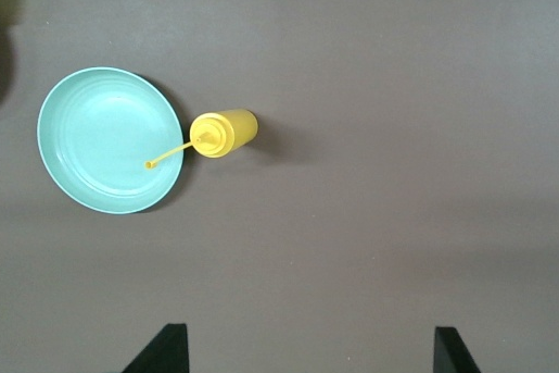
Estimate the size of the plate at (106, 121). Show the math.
Actual span: about 19.8 cm
Opposite edges: (56, 86), (164, 194)
Span in pixels = sqrt((164 - 56)^2 + (194 - 86)^2) = 153 px
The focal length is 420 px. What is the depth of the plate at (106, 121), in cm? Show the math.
Depth = focal length * actual span / span in pixels = 420 * 19.8 / 153 = 54.4 cm
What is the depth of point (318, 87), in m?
0.568
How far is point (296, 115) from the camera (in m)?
0.576
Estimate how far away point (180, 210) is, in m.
0.608
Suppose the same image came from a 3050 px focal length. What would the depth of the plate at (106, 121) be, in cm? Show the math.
Depth = focal length * actual span / span in pixels = 3050 * 19.8 / 153 = 394.7 cm
